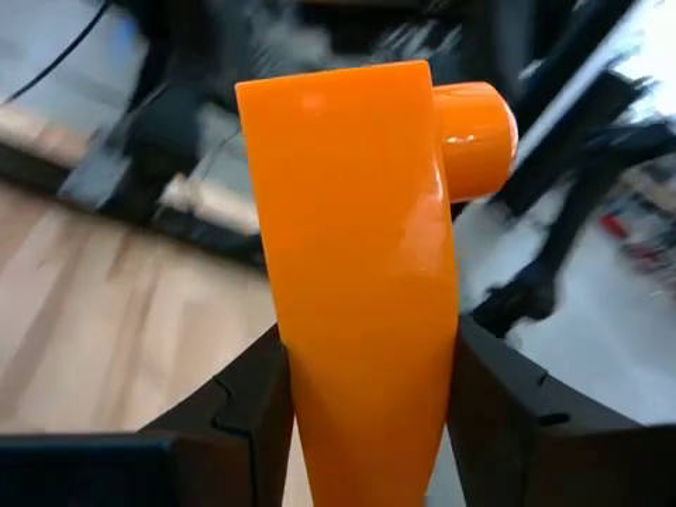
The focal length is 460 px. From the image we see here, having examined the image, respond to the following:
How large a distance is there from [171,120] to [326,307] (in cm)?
48.6

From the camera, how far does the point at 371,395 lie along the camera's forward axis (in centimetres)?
9.5

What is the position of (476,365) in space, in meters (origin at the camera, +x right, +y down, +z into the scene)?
(0.024, 0.020, 0.081)

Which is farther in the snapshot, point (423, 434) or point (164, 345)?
point (164, 345)

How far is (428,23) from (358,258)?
6.11 inches

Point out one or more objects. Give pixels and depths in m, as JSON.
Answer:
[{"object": "orange building block", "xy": [358, 240], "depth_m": 0.091}]

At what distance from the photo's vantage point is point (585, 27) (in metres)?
0.497

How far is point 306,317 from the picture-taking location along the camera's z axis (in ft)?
0.300

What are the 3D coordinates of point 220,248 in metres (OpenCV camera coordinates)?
(-0.157, -0.006, 0.602)

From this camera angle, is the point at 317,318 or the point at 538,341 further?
the point at 538,341

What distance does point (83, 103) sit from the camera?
2315 mm

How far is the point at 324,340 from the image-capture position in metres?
0.092

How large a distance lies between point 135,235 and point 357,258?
0.538 m

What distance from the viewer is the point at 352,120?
0.088 m

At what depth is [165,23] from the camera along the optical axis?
18.9cm

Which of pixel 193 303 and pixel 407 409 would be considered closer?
pixel 407 409

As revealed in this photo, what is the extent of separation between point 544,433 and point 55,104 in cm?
266.5

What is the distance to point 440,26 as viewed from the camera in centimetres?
20.5
